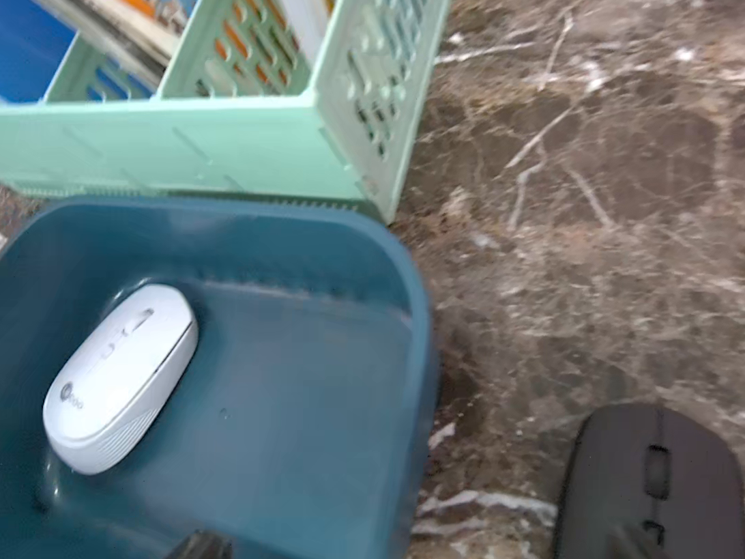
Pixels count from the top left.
- Can I get the width of the white mouse at [109, 391]? A rough figure will do. Tell me briefly.
- Probably around 6 centimeters.
- Give the 3D distance separating the black mouse at [655, 476] and the white mouse at [109, 391]. A rough figure will do. Tell me briefly.
- Estimated: 25 centimeters.
- Identify whichever of the black mouse at [655, 476] and the white mouse at [109, 391] lies farther from the camera. Tell me briefly.
- It's the white mouse.
